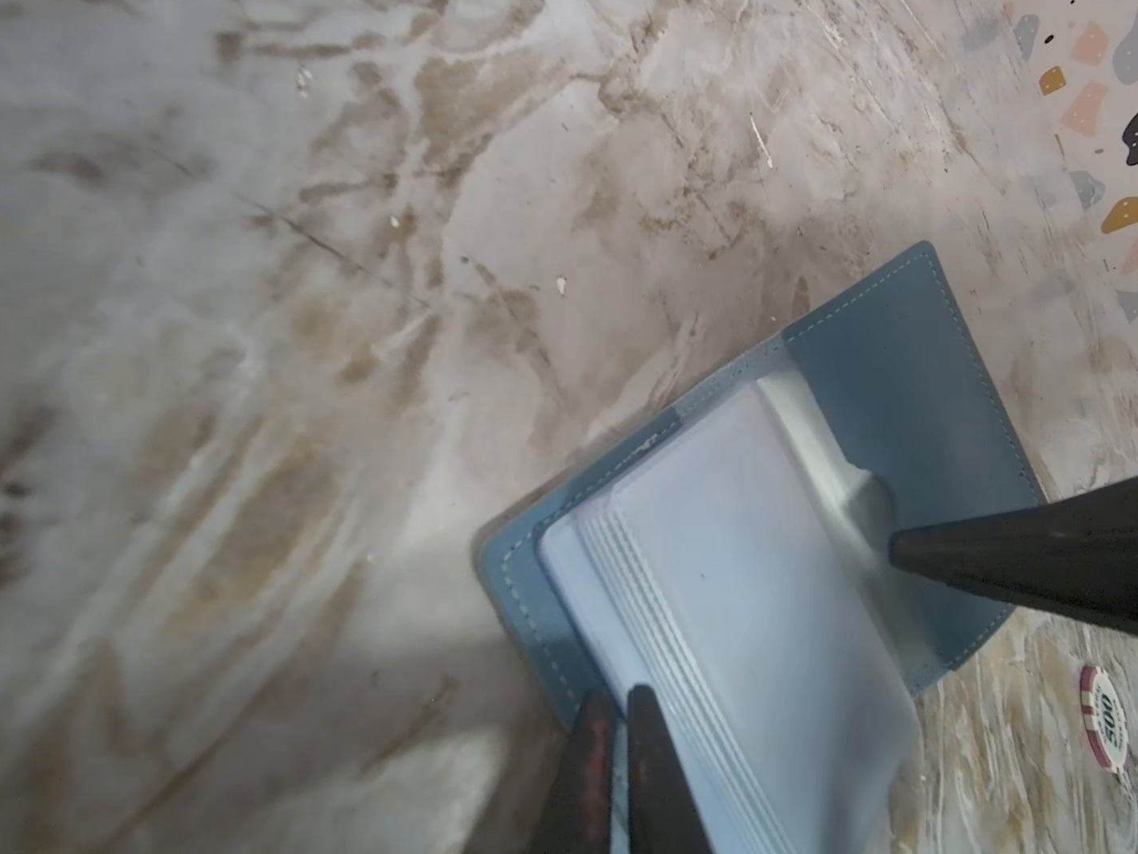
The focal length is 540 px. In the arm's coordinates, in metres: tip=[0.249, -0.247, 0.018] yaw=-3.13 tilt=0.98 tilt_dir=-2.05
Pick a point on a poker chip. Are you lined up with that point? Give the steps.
Poker chip: pixel (1097, 694)
Spot straight below the gripper: (583, 723)
Offset right in the picture ≈ 0.262 m
Offset up in the picture ≈ -0.010 m (as if seen from straight overhead; perspective puts the point's pixel above the landing spot)
Picture right, in the arm's axes = (cos(yaw), sin(yaw)) = (cos(-3.13), sin(-3.13)) = (-1.000, -0.012)
Picture up, in the arm's axes = (-sin(yaw), cos(yaw)) = (0.012, -1.000)
Move = offset right * picture right + offset up * picture up = 0.262 * (-1.000, -0.012) + (-0.010) * (0.012, -1.000) = (-0.262, 0.007) m
Target = tip + move = (0.249, -0.247) + (-0.262, 0.007) = (-0.013, -0.240) m
Distance to move = sqrt((-0.262)^2 + 0.007^2) = 0.262 m
Lined up (within 0.02 m)? 0.262 >= 0.02, so no
